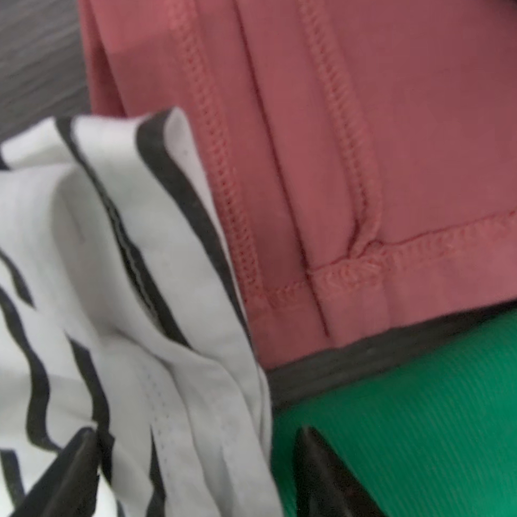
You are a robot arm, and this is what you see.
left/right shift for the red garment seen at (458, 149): 5.9 centimetres to the right
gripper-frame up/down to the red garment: 6.8 centimetres up
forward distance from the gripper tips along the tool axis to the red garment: 2.3 centimetres
